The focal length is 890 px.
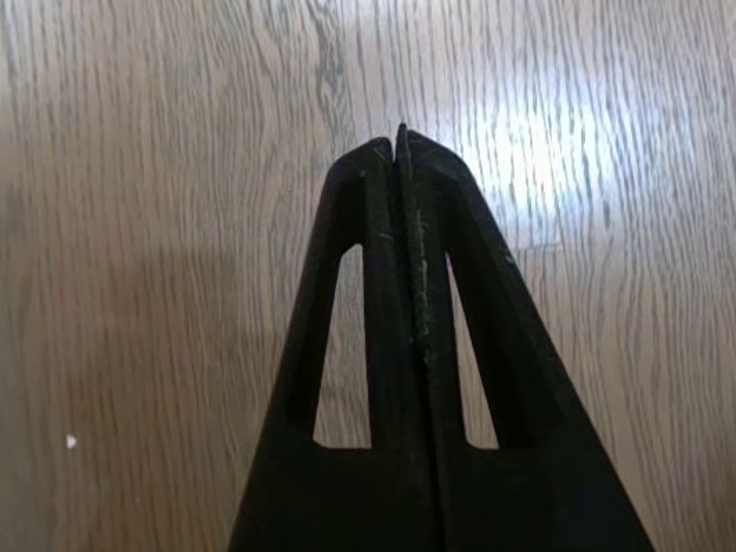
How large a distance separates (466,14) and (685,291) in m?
0.234

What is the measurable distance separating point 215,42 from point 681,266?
346 millimetres

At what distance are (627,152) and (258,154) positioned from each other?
9.72 inches

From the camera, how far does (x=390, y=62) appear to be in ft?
1.927

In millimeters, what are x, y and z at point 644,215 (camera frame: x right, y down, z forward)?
(180, -42, 597)

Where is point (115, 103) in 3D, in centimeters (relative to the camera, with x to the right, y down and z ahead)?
(-17.5, -11.9, 58.7)

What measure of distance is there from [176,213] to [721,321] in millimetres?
370

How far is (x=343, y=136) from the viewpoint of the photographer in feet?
1.941

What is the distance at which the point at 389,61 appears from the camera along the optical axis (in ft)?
1.927

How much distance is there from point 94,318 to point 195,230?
0.301 ft

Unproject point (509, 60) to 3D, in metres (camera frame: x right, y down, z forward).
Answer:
(0.092, -0.146, 0.589)

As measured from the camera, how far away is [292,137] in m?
0.590

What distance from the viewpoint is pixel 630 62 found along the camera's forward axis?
591mm

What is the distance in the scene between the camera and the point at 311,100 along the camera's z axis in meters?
0.588

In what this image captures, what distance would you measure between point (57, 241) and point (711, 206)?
1.444ft

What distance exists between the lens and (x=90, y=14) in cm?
58.3

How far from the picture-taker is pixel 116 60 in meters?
0.585

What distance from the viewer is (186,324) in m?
0.598
